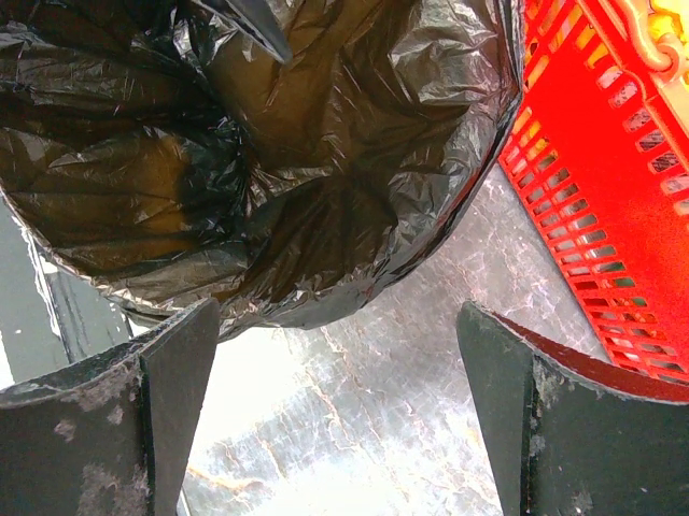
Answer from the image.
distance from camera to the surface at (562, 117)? approx. 327 millimeters
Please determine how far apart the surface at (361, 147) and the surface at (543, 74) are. approx. 159 millimeters
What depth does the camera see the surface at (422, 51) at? approx. 213 millimeters
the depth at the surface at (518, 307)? approx. 442 millimeters
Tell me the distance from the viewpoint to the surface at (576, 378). approx. 78 millimeters
